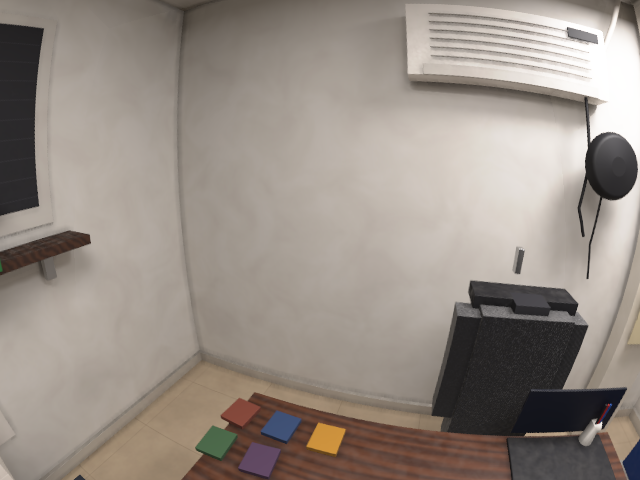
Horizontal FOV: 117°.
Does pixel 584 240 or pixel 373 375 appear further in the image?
pixel 373 375

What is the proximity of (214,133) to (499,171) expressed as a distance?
1821 mm

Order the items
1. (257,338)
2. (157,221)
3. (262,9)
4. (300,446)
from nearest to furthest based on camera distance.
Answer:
(300,446) < (262,9) < (157,221) < (257,338)

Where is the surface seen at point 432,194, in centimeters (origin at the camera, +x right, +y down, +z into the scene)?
(62.3, -25.2, 164.5)

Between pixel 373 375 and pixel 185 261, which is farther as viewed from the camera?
pixel 185 261

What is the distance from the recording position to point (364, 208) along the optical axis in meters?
1.794

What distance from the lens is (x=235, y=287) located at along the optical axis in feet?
7.393

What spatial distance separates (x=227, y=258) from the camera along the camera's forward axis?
2.211 meters

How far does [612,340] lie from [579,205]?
973 millimetres

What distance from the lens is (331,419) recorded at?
1.094 metres

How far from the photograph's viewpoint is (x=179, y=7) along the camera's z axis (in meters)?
1.756

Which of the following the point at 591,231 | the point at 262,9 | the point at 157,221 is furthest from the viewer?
the point at 157,221

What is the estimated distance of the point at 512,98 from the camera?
53.37 inches

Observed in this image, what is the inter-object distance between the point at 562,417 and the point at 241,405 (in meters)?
1.268

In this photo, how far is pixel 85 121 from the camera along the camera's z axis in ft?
4.425

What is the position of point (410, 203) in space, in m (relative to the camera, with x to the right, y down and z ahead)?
(0.508, -0.205, 1.698)

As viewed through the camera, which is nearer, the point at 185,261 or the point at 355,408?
the point at 355,408

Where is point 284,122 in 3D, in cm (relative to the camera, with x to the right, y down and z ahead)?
(-21.8, -72.1, 181.9)

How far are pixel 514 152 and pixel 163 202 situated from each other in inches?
90.66

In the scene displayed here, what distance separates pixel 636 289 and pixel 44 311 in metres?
3.356

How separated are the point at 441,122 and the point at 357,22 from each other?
0.772 metres

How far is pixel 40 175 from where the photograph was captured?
112.8cm

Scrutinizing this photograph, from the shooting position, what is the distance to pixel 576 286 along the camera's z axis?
1450mm
